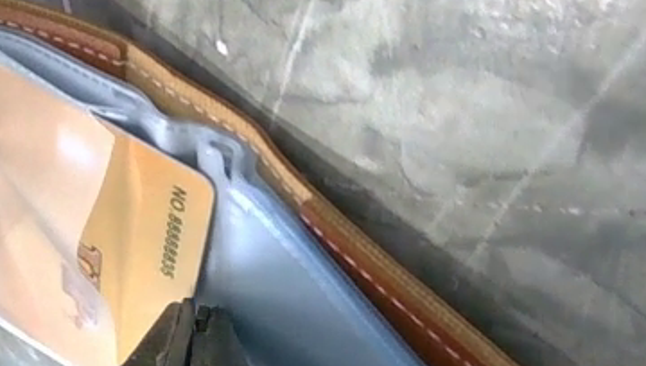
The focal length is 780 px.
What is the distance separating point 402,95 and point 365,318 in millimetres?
32

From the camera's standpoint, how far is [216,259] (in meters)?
0.130

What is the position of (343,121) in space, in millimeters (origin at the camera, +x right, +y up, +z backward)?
(2, 8, -108)

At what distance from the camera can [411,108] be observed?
0.099 meters

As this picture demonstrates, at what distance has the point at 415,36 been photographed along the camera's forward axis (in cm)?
9.4

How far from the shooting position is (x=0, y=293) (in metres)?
0.177

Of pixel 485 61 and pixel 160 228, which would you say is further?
pixel 160 228

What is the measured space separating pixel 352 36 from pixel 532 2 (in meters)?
0.025

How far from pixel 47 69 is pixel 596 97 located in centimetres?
9.0

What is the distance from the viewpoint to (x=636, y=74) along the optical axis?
0.079 m

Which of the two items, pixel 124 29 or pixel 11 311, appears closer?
pixel 124 29

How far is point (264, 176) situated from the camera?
0.392 ft

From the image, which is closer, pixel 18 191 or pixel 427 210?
pixel 427 210

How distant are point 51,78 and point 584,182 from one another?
0.292ft

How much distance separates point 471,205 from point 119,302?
8.2 cm

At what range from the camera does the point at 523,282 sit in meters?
0.100

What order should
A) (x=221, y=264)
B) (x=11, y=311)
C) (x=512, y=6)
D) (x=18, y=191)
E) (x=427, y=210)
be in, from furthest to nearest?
(x=11, y=311) > (x=18, y=191) > (x=221, y=264) > (x=427, y=210) > (x=512, y=6)

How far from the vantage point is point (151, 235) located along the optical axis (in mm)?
136

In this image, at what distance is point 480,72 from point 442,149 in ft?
0.040

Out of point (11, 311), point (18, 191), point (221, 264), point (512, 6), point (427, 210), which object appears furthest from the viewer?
point (11, 311)

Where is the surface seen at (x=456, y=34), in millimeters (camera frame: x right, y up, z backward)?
(14, 16, -90)

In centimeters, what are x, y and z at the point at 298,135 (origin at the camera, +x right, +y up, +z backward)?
(-0.4, 0.7, -11.5)

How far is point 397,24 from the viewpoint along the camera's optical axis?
95 millimetres
